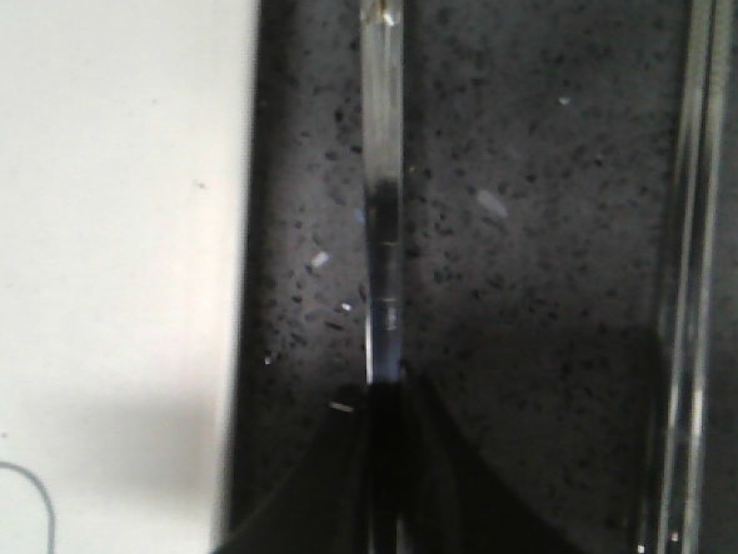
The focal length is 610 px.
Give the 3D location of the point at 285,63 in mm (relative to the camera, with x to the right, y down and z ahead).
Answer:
(-17, -44, 127)

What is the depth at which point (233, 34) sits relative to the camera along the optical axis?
0.406ft

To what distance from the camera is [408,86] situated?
12.7 cm

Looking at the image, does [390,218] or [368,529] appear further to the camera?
[390,218]

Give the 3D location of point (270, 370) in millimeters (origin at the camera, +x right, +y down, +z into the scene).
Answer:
(-21, 20, 132)

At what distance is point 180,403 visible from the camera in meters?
0.131

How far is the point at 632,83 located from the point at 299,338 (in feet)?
0.285

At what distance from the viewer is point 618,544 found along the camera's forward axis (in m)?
0.133

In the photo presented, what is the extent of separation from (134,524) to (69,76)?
0.094 metres

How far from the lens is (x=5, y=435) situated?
0.434ft

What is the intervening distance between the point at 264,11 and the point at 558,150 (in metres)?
0.067

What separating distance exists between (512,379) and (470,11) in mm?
77

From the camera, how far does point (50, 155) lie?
0.420ft

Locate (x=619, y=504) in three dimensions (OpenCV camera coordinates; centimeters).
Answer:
(5.3, 4.8, 13.2)

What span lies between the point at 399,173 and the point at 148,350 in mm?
64

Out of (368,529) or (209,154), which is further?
(209,154)

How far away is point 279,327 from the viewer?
0.131 m

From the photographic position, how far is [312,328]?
0.131 meters

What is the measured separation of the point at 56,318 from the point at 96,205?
2.5cm

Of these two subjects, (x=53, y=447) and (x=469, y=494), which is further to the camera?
(x=53, y=447)

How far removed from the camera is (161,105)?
4.98 inches
